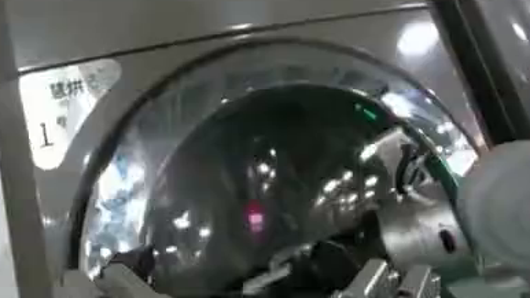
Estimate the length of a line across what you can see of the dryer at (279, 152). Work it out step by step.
Physical size: about 58.0 cm
Endpoints: (5, 196), (478, 121)
Size in pixels = sqrt((478 - 5)^2 + (196 - 121)^2) = 479 px
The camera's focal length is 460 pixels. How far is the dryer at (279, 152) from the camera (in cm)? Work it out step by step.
Distance from the camera = focal length * physical size / size in pixels = 460 * 58.0 / 479 = 55.7 cm
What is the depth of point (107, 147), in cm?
50.2
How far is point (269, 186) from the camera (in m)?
0.558
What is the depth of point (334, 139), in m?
0.577
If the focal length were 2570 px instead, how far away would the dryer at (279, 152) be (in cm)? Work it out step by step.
Distance from the camera = focal length * physical size / size in pixels = 2570 * 58.0 / 479 = 311.2 cm
